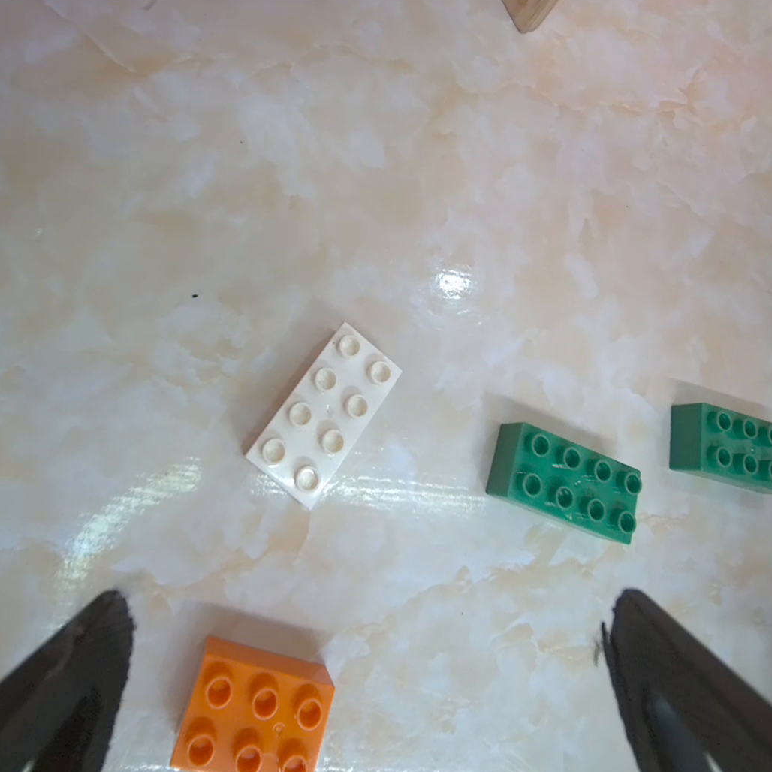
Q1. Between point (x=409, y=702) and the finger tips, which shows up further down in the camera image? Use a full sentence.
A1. Point (x=409, y=702) is further down in the camera image.

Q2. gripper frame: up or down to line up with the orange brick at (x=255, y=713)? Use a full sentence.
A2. To aim directly at the orange brick at (x=255, y=713), the end effector must shift, in its own frame, down.

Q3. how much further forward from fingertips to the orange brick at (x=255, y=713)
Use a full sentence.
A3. Only counting the approach direction, the orange brick at (x=255, y=713) is forward of the fingertip plane by 0.035 m.

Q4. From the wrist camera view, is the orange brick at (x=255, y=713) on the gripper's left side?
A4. Yes.

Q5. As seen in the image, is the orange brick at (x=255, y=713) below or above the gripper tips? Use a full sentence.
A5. In the image, the orange brick at (x=255, y=713) is below the gripper tips.

